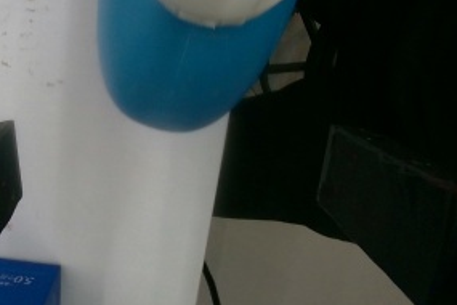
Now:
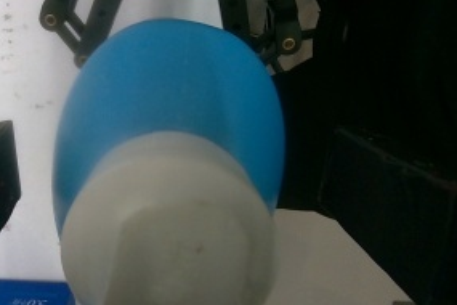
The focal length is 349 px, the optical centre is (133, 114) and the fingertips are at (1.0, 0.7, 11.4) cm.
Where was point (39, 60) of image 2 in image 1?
[56, 40]
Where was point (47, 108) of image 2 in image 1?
[57, 87]
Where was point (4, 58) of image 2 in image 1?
[23, 36]
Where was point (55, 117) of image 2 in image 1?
[64, 97]
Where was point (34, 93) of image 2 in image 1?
[47, 72]
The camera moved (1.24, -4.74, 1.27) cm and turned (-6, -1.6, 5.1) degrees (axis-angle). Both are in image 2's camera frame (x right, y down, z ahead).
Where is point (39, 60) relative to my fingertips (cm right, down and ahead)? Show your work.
Match in image 1: (56, 40)
Lens distortion: small
Corrected for the turn = (56, 40) rotated by (6, 1.6, -5.1) degrees = (56, 8)
Disparity in y = 8 - 60 = -52 px
Pixels from centre = 8 - 114 = -106 px
Depth = (focal length * move down - pixels from centre * move ahead) / disparity = (349 * (-4.74) - (-106) * 1.27) / (-52) = (-1654.26 - (-134.62)) / (-52) = -1519.64 / (-52) = 29.2 cm
Right of the camera = (x - centre x) * depth / focal length = (39 - 133) * 29.2 / 349 = -7.9 cm
Down from the camera = (y - centre y) * depth / focal length = (60 - 114) * 29.2 / 349 = -4.5 cm
Offset = (right, down, depth) - fingertips = (-7.9, -4.5, 29.2) - (1.0, 0.7, 11.4) = (-8.9, -5.2, 17.8) cm
If I closed now, would that point be between the fingertips? no
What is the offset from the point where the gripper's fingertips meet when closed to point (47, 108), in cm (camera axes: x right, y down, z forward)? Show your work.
Match in image 1: (57, 87)
Lens distortion: small
Corrected for the turn = (57, 87) rotated by (6, 1.6, -5.1) degrees = (63, 57)
Disparity in y = 57 - 108 = -51 px
Pixels from centre = 57 - 114 = -57 px
Depth = (focal length * move down - pixels from centre * move ahead) / disparity = (349 * (-4.74) - (-57) * 1.27) / (-51) = (-1654.26 - (-72.39)) / (-51) = -1581.87 / (-51) = 31.0 cm
Right of the camera = (x - centre x) * depth / focal length = (47 - 133) * 31.0 / 349 = -7.6 cm
Down from the camera = (y - centre y) * depth / focal length = (108 - 114) * 31.0 / 349 = -0.5 cm
Offset = (right, down, depth) - fingertips = (-7.6, -0.5, 31.0) - (1.0, 0.7, 11.4) = (-8.6, -1.2, 19.6) cm
If I closed now, would that point be between the fingertips? no
